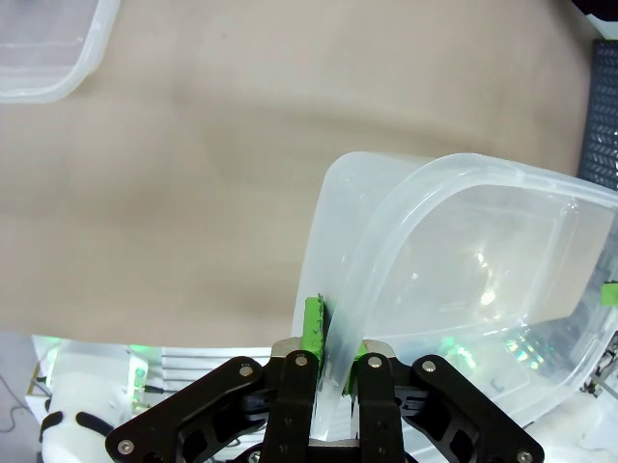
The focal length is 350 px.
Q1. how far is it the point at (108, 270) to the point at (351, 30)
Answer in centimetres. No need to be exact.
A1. It's about 34 cm.

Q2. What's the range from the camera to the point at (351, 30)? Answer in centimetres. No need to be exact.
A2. Depth: 30 cm.

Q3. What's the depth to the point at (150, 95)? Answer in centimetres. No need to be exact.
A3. Looks like 27 cm.

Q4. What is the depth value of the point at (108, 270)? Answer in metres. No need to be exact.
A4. Roughly 0.32 m from the viewpoint.

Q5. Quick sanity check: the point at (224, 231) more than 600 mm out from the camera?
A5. no

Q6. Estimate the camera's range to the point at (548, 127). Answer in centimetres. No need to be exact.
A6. I'd estimate 43 cm.

